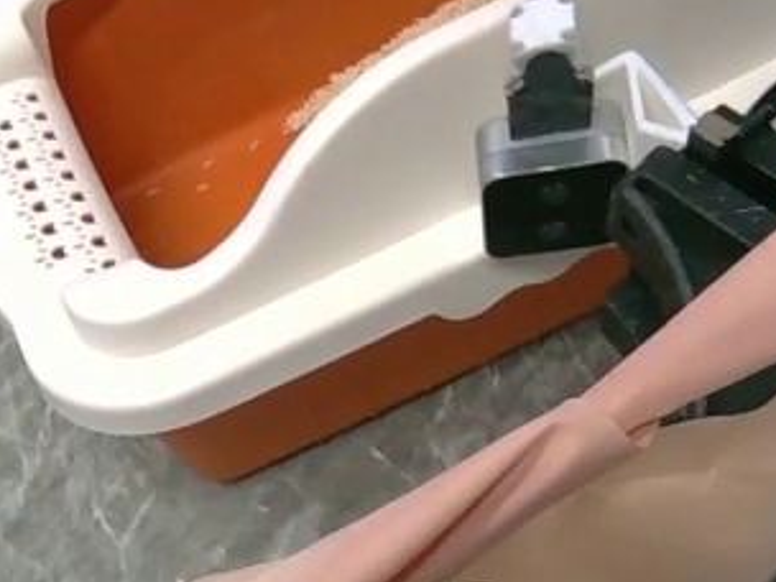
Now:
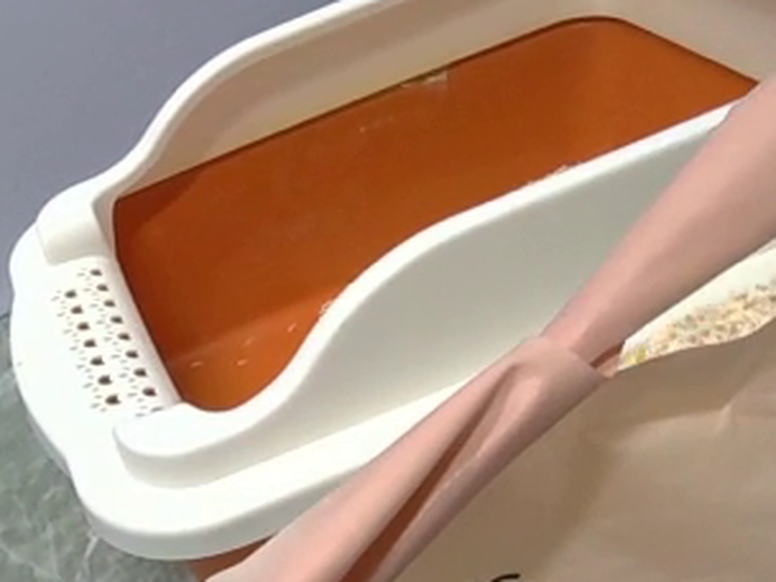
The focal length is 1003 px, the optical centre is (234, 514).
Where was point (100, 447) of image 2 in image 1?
[49, 311]
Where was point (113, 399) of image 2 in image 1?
[59, 252]
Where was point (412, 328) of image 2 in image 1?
[386, 165]
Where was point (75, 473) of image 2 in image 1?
[23, 340]
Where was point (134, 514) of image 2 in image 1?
[90, 387]
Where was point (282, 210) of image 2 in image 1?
[238, 8]
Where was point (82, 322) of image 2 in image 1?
[20, 160]
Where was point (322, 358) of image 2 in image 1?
[287, 205]
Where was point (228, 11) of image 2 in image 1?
out of view
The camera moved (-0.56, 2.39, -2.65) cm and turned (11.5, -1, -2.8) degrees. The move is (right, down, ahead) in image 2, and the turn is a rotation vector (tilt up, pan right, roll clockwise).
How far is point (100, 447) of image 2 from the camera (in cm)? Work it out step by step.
Match in image 1: (49, 311)
Lens distortion: small
Without the rotation = (49, 311) rotated by (-11.5, 1, 2.8) degrees = (76, 507)
Parallax in y = 507 - 447 = 60 px
Pixels from centre = 507 - 514 = -7 px
Depth = (focal length * move down - pixels from centre * move ahead) / parallax = (1003 * 2.39 - (-7) * (-2.65)) / 60 = (2397.17 - 18.55) / 60 = 2378.62 / 60 = 39.6 cm
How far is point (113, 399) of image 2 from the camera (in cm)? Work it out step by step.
Match in image 1: (59, 252)
Lens distortion: small
Without the rotation = (59, 252) rotated by (-11.5, 1, 2.8) degrees = (90, 452)
Parallax in y = 452 - 399 = 53 px
Pixels from centre = 452 - 514 = -62 px
Depth = (focal length * move down - pixels from centre * move ahead) / parallax = (1003 * 2.39 - (-62) * (-2.65)) / 53 = (2397.17 - 164.3) / 53 = 2232.87 / 53 = 42.1 cm
